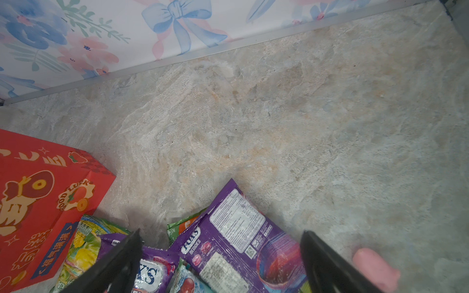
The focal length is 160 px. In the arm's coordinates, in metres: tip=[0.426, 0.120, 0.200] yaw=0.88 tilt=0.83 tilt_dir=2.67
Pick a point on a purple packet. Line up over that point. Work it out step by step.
Purple packet: at (243, 255)
Spot straight below the gripper: (245, 221)
Gap right in the image ≈ -0.005 m
Gap up in the image ≈ -0.041 m
Image right, in the arm's axes = (cos(yaw), sin(yaw)) = (cos(0.88), sin(0.88)) = (0.637, 0.771)
Image up, in the arm's axes = (-sin(yaw), cos(yaw)) = (-0.771, 0.637)
Move = gap right × image right + gap up × image up = -0.005 × (0.637, 0.771) + (-0.041) × (-0.771, 0.637) = (0.028, -0.030) m
Goal = tip + move = (0.426, 0.120) + (0.028, -0.030) = (0.454, 0.090) m
Distance to move = √(0.028² + (-0.030)²) = 0.041 m
Already lined up (within 0.02 m)? 0.041 ≥ 0.02, so no
